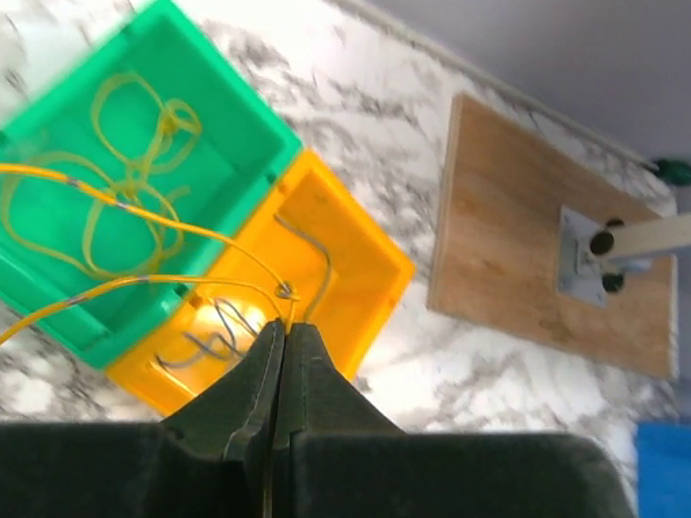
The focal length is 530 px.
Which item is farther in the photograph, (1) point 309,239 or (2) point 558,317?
(2) point 558,317

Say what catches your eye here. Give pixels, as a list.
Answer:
- yellow wire [178,279]

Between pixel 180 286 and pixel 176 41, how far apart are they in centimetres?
14.3

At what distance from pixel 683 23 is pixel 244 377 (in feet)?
1.890

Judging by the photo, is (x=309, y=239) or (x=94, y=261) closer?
(x=94, y=261)

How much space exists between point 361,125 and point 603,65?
290 millimetres

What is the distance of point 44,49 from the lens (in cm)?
32.6

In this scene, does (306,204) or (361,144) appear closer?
(306,204)

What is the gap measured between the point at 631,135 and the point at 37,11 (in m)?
0.692

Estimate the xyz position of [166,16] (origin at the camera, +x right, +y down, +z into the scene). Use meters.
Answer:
(-0.100, -0.135, 0.293)

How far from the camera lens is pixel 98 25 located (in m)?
0.348

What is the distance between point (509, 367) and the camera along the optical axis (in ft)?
1.830

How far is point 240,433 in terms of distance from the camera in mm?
74

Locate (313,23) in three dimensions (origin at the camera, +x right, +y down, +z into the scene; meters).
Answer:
(-0.027, -0.199, 0.453)

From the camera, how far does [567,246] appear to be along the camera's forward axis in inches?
24.13

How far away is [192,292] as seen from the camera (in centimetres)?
28.6

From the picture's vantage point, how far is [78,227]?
12.77 inches

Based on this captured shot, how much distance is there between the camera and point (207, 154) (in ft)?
1.243
